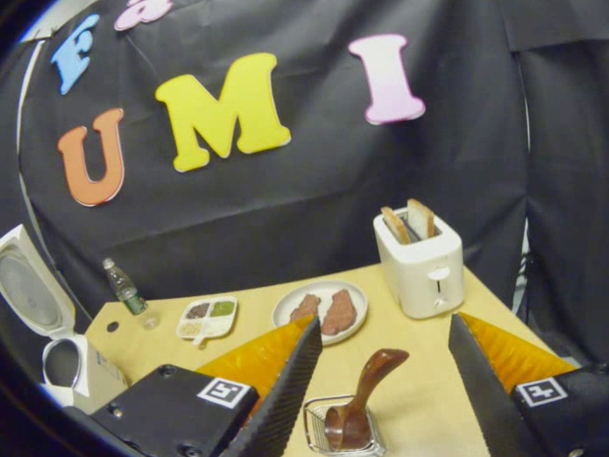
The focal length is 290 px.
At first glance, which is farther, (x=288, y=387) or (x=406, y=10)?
(x=406, y=10)

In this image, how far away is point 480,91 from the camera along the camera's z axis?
2.036 feet

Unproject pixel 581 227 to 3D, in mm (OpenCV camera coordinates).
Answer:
(767, 16, 513)

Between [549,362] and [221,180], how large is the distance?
0.80 m

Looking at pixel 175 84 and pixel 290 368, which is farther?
pixel 175 84

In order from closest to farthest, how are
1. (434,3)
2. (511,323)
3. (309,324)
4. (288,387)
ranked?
(288,387), (309,324), (511,323), (434,3)

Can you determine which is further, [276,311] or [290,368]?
[276,311]

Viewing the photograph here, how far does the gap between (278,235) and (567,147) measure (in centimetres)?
88.4

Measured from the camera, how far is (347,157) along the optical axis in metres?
0.73

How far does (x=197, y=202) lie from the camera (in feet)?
2.56

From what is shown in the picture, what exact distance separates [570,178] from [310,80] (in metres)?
0.81

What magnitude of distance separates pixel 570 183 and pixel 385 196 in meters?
0.56

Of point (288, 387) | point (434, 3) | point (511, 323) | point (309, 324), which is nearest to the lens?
point (288, 387)

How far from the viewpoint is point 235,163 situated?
2.448ft

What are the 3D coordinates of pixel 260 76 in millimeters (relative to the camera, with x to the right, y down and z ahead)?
(-146, -451, 661)

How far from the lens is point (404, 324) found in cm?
47.3

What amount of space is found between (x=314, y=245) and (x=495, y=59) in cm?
86.0

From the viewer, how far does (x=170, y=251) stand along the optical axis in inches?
32.33

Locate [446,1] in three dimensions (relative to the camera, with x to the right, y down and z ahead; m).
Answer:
(0.363, -0.788, 0.504)

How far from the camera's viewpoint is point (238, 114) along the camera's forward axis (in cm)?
69.7

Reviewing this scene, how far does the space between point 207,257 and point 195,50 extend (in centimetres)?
69.0

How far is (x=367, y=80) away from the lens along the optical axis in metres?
0.66

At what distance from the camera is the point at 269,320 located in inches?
23.23
